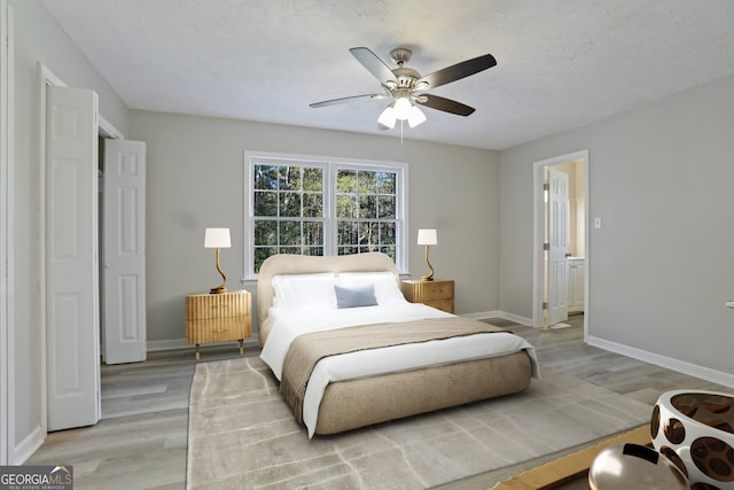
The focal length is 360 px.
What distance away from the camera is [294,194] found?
4723 millimetres

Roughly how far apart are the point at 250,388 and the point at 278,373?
1.13 feet

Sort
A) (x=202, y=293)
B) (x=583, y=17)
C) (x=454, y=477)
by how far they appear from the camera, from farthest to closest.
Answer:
1. (x=202, y=293)
2. (x=583, y=17)
3. (x=454, y=477)

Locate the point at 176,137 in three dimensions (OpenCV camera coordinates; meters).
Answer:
(-2.18, -1.23, 4.14)

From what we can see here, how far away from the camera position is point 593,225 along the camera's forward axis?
433 centimetres

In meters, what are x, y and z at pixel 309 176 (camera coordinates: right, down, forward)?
(-0.76, -0.90, 4.78)

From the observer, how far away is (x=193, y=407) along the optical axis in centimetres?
269

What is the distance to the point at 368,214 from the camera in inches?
201

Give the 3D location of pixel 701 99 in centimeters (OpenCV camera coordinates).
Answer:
(304, -132, 330)

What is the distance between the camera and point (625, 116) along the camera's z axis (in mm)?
3949

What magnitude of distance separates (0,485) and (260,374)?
5.98ft

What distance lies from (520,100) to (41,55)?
12.6 ft

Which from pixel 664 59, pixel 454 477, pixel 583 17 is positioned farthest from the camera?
pixel 664 59

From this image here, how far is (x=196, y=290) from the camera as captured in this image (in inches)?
167

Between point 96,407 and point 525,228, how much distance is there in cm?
524

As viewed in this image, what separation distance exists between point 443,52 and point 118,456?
3.40 meters

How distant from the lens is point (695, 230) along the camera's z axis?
336cm

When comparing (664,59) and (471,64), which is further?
(664,59)

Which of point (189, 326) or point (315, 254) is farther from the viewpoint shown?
point (315, 254)

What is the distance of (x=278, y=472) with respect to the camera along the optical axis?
1.94 metres

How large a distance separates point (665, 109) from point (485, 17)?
8.34 ft

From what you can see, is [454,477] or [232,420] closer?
[454,477]

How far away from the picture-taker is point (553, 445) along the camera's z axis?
7.09 feet
